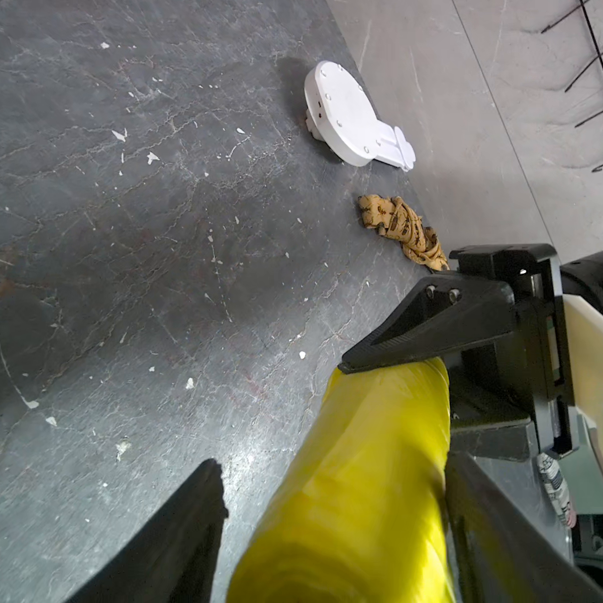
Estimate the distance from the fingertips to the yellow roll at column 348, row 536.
It's 2.7 cm.
